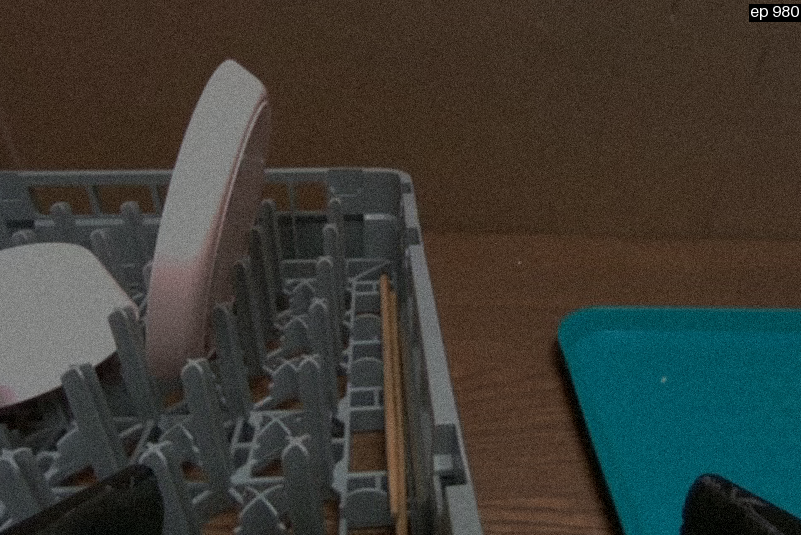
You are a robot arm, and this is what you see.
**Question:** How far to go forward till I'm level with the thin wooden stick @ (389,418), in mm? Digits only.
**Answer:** 183

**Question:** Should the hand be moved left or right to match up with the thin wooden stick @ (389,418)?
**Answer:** left

